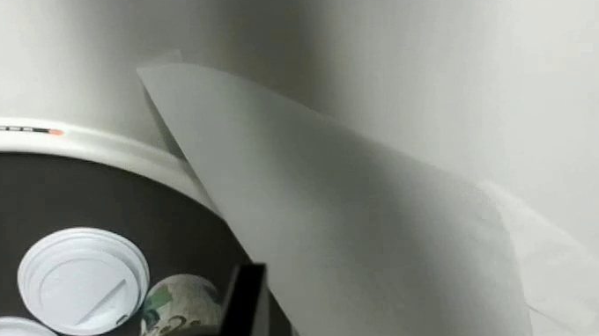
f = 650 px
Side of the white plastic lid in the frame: left.
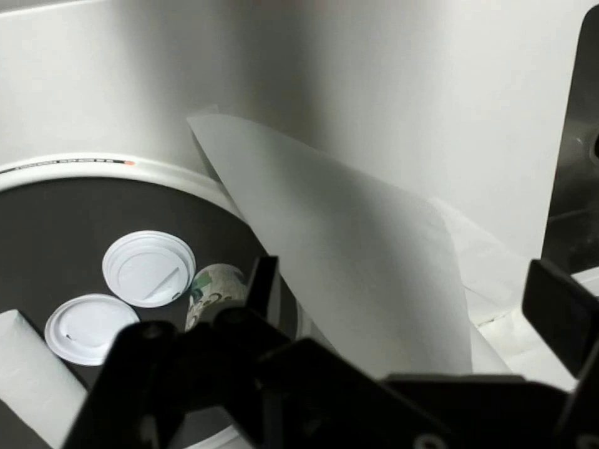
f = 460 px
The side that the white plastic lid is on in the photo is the left.
